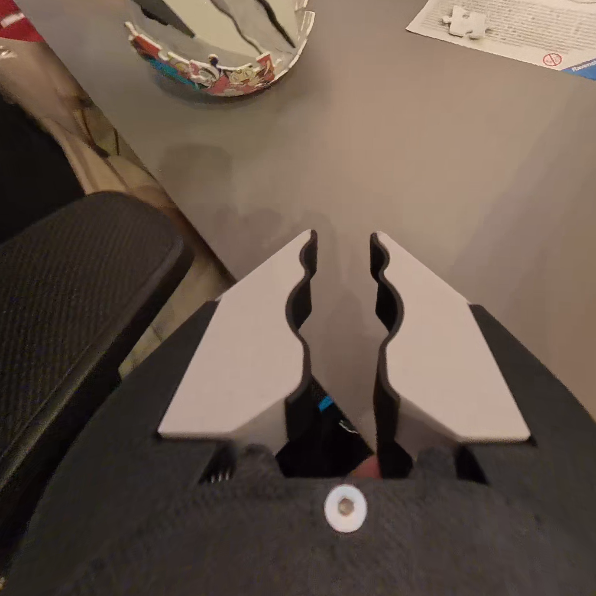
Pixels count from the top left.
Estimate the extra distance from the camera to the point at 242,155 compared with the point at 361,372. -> About 70 millimeters
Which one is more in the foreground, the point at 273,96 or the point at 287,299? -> The point at 287,299
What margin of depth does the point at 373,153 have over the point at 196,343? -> About 136 millimeters
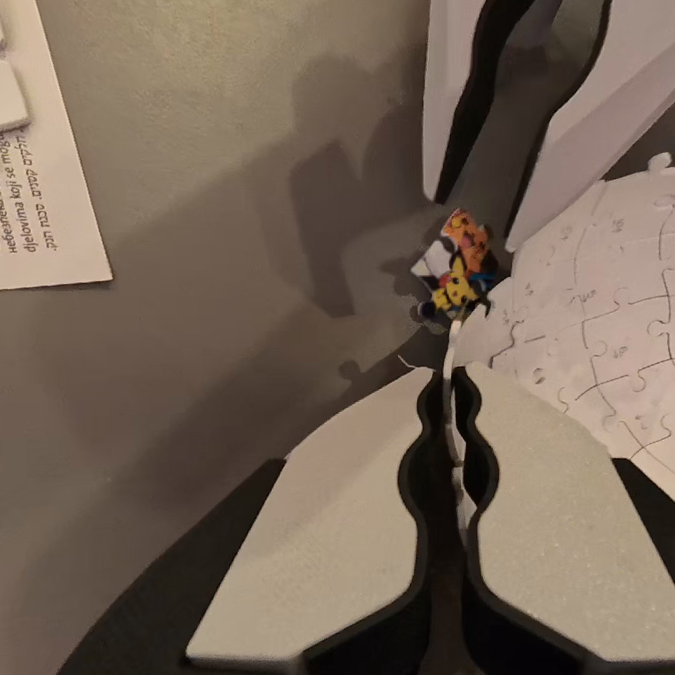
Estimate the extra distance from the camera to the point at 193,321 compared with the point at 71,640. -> About 24 millimeters
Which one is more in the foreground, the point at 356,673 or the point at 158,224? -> The point at 356,673
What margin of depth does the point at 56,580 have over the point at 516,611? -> About 57 millimeters
